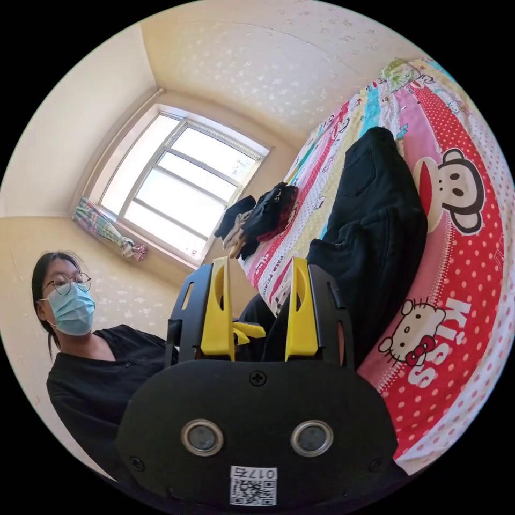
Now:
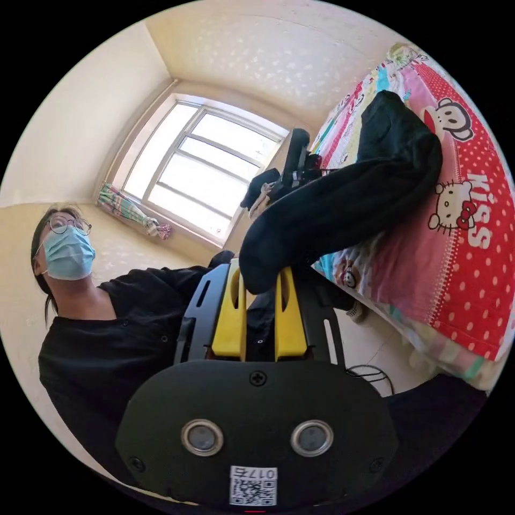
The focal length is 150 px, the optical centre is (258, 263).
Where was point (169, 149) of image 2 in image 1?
[147, 164]
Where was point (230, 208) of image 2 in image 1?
[206, 229]
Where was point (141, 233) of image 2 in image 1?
[116, 253]
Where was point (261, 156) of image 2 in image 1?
[239, 175]
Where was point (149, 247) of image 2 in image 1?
[124, 269]
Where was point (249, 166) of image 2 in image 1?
[227, 185]
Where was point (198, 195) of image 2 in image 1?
[174, 214]
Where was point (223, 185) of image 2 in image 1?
[200, 204]
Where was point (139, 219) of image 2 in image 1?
[114, 239]
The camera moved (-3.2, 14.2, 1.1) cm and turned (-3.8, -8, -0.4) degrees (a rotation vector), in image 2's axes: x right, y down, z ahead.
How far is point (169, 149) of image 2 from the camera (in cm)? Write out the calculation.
Match in image 1: (147, 164)
Lens distortion: too large to triangulate
Depth ≈ 151.3 cm
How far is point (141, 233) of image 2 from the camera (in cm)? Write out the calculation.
Match in image 1: (116, 253)
Lens distortion: too large to triangulate
Depth ≈ 150.9 cm
